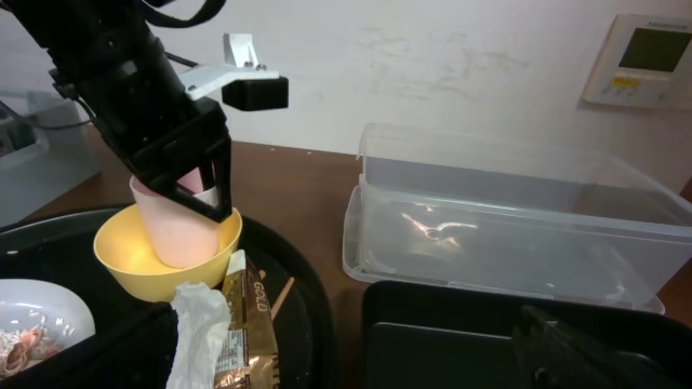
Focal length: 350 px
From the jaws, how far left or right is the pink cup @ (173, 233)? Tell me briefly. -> 14.3 cm left, more or less.
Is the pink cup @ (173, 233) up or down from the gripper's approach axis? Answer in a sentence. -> To aim directly at the pink cup @ (173, 233), the end effector must shift, in its own frame, down.
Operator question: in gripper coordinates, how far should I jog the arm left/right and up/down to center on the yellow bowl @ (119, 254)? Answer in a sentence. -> It's 20.1 cm left and 10.8 cm down in the gripper's frame.
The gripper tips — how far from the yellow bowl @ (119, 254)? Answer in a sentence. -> The yellow bowl @ (119, 254) is 29.5 cm away.
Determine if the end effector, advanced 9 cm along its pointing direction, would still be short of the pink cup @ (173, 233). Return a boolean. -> true
